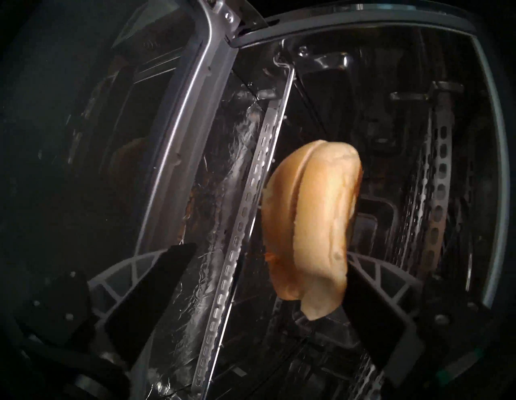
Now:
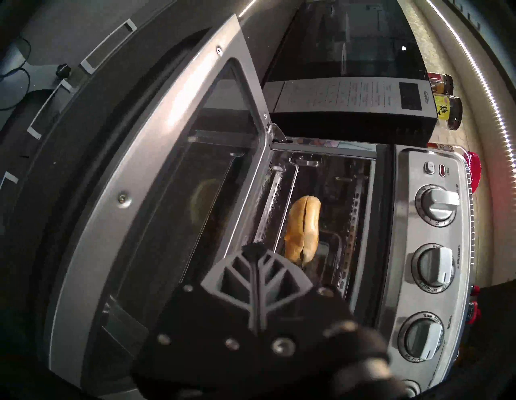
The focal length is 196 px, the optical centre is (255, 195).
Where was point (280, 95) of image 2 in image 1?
out of view
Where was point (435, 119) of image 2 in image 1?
out of view
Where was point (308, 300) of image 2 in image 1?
on the gripper
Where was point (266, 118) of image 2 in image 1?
out of view
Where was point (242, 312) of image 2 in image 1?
on the gripper
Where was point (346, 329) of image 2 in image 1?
on the gripper
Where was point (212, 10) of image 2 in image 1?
out of view
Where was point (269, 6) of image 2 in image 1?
out of view
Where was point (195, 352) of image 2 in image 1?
on the gripper
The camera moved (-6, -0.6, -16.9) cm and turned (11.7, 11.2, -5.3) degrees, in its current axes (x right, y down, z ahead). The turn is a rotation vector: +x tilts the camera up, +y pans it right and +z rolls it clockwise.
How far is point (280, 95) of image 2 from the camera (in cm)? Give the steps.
Same point in image 1: out of view, so can't triangulate
Depth ≈ 34.1 cm
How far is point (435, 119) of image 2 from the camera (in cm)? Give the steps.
Same point in image 1: out of view, so can't triangulate
Depth ≈ 22.2 cm
